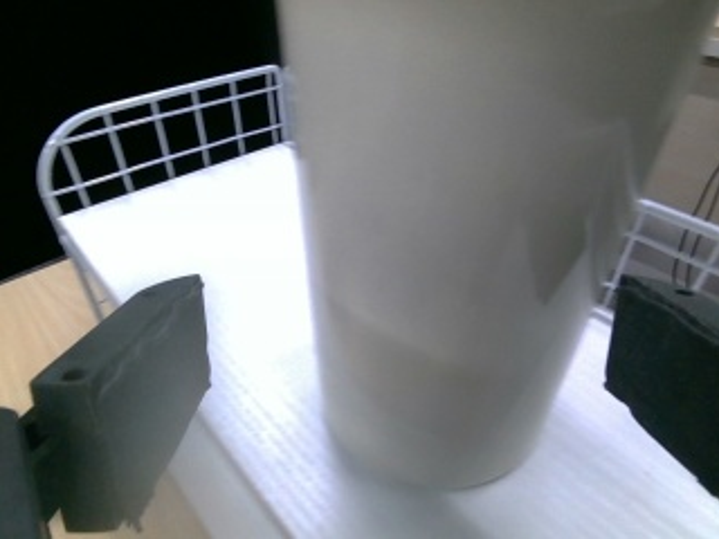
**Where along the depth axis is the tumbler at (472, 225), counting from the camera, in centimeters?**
Somewhere near 9.1 centimetres.

